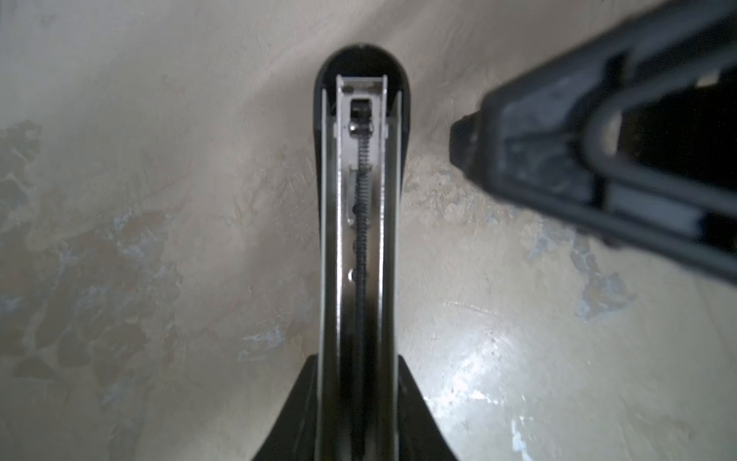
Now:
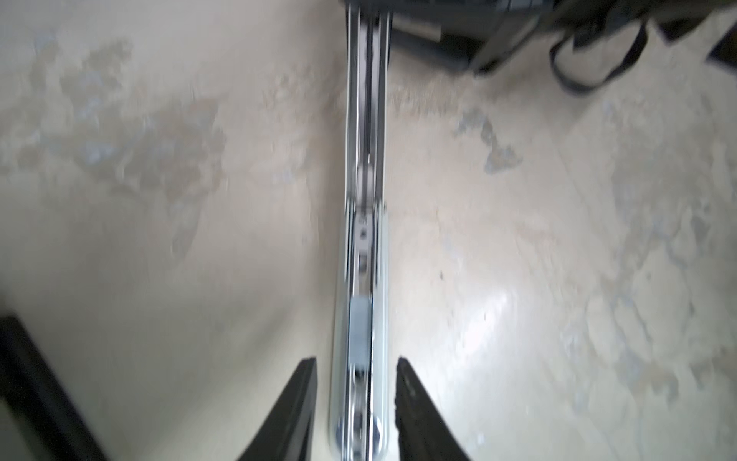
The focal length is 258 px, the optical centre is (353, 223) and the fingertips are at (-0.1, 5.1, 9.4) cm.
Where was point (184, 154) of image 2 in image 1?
[120, 305]
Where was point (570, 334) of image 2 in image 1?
out of view
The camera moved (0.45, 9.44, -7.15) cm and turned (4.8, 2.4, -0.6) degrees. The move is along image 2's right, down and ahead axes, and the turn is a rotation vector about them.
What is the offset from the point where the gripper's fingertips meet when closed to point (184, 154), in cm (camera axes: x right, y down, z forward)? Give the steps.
Match in image 1: (120, 305)
Lens distortion: small
Without the rotation = (120, 305) rotated by (-4.8, -2.4, 0.6) degrees = (91, 331)
Shift in y = 331 - 154 = 177 px
Pixels from centre = 331 - 223 = 108 px
Depth = (focal length * move down - pixels from centre * move ahead) / shift = (258 * 9.44 - 108 * (-7.15)) / 177 = (2435.52 - (-772.2)) / 177 = 3207.72 / 177 = 18.1 cm
Right of the camera ≈ -11.9 cm
Down from the camera ≈ -4.5 cm
From the fingertips = (right, down, depth) - fingertips = (-11.9, -4.5, 18.1) - (-0.1, 5.1, 9.4) = (-11.8, -9.6, 8.7) cm
Would closing now pinch that exact spot? no
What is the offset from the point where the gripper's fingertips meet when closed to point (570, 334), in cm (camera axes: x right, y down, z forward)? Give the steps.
Match in image 1: out of view, so can't triangulate
Depth ≈ 18.5 cm
Right of the camera ≈ 15.7 cm
Down from the camera ≈ 7.5 cm
From the fingertips = (right, down, depth) - fingertips = (15.7, 7.5, 18.5) - (-0.1, 5.1, 9.4) = (15.8, 2.4, 9.1) cm
Would closing now pinch that exact spot? no
